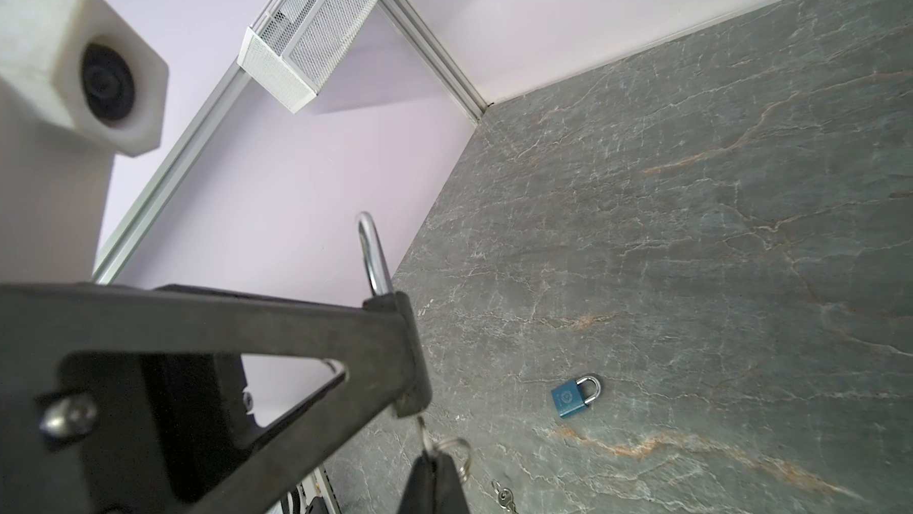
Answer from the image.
How much space is there between your fingertips and the blue padlock @ (574, 397)? (Unit: centimeters)

24.4 cm.

